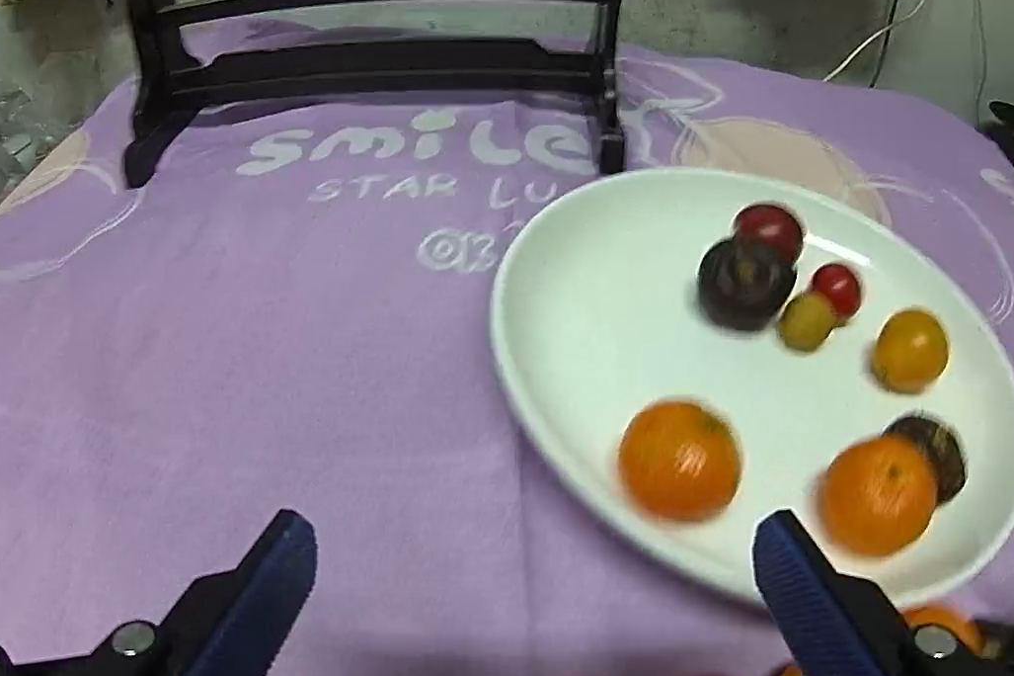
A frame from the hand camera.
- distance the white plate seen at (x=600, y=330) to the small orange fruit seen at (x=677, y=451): 9 centimetres
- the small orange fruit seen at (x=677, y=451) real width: 4 centimetres
